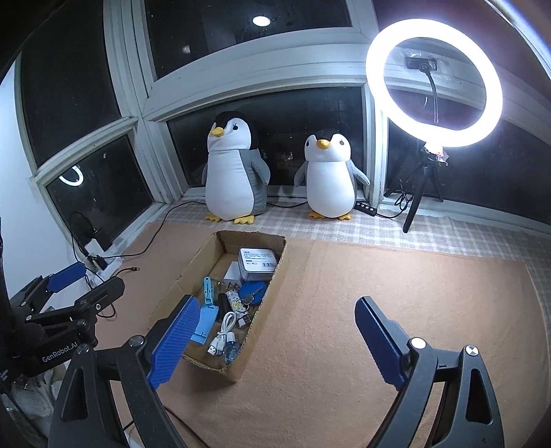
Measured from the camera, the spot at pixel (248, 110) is 20 inches away.
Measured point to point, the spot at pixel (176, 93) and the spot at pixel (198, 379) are 27 inches apart.
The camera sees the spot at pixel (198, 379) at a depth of 10 inches.
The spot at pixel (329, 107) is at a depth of 17 inches.
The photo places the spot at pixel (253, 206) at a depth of 22 inches.
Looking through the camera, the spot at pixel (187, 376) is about 11 inches away.
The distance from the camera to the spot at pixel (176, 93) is 18 inches.
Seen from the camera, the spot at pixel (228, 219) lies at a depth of 23 inches.
